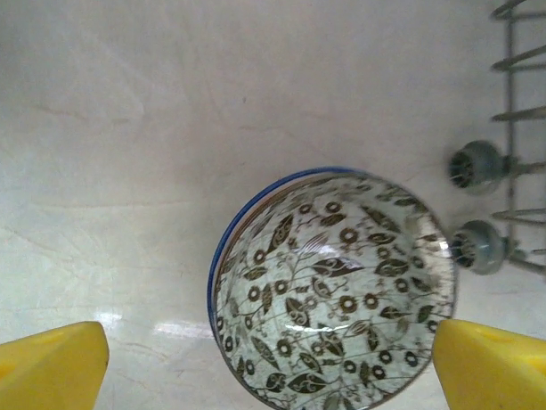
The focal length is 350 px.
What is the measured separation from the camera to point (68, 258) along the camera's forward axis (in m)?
0.198

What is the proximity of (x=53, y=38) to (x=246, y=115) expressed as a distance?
0.114 m

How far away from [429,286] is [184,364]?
15.2 cm

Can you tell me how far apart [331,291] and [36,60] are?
0.694 ft

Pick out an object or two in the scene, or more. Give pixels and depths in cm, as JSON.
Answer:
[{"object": "grey floral bowl", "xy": [334, 291], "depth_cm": 20.8}, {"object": "table", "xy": [165, 126], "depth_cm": 20.4}]

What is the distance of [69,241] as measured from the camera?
0.649ft

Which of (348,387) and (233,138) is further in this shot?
(233,138)

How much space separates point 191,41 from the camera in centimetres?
20.4

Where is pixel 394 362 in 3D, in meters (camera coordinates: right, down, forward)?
(0.063, 0.081, 0.181)

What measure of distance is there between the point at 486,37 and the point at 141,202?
25.3 centimetres

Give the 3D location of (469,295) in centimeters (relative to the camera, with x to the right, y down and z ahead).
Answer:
(14.2, 6.5, 25.3)

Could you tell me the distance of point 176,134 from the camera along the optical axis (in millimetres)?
206

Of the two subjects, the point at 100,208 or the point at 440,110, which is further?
the point at 440,110

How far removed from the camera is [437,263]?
0.172 meters

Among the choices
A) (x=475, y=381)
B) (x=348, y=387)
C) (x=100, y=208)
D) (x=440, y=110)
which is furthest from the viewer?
(x=440, y=110)

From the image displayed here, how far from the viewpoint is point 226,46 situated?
208 mm

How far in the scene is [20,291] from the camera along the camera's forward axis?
0.194 metres

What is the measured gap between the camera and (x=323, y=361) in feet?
0.624
